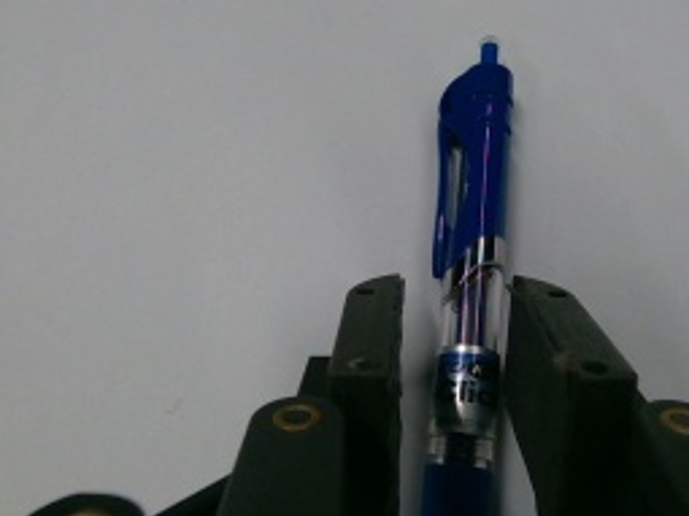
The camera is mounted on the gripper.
Along the camera's viewing axis, point (25, 468) is 0.117 m out.
Measured from the camera, point (239, 128) is 0.145 m away.
The image puts point (633, 441) at a depth of 0.062 m.
Measured from the camera, the closer of point (674, 287) and point (641, 411) is point (641, 411).
The camera's distance to point (109, 312) comes out to 0.129 m.
